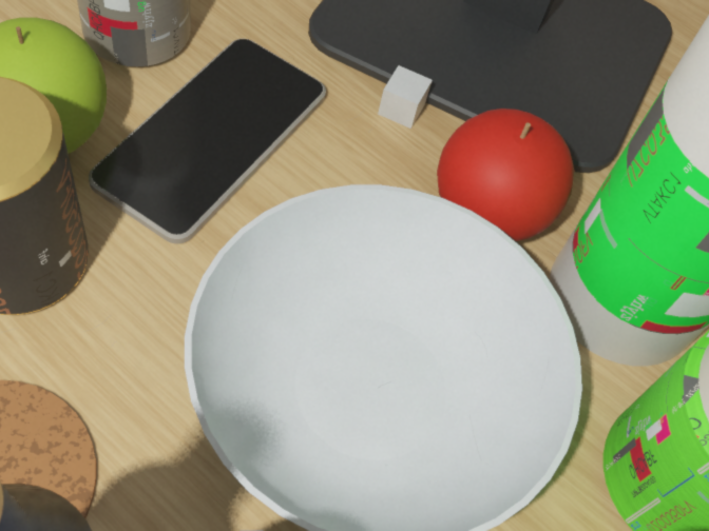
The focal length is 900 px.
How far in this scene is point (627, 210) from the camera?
1.409 ft

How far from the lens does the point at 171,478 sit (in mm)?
438

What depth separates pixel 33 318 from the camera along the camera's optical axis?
472 mm

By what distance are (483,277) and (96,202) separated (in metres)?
0.224

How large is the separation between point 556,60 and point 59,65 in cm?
32.2

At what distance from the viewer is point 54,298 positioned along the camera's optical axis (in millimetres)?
470

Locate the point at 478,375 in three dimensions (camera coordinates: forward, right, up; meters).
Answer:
(0.480, 0.066, -0.058)

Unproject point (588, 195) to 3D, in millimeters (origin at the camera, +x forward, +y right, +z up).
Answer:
(565, 145, 43)

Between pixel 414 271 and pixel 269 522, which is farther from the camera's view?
pixel 414 271

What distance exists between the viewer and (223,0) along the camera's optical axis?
610 mm

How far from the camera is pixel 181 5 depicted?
21.50 inches

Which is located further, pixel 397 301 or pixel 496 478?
pixel 397 301

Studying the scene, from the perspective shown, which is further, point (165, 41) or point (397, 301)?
point (165, 41)

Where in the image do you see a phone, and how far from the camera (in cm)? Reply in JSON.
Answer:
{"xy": [207, 140], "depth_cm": 53.7}

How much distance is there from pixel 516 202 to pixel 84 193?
24.5 cm

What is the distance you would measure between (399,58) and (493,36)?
0.071 m

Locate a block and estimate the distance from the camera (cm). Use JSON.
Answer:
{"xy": [404, 97], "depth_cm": 55.6}

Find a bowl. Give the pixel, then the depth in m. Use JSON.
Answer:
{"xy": [382, 364], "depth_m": 0.482}

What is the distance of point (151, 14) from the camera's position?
0.530 m

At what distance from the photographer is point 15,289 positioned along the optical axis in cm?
44.5
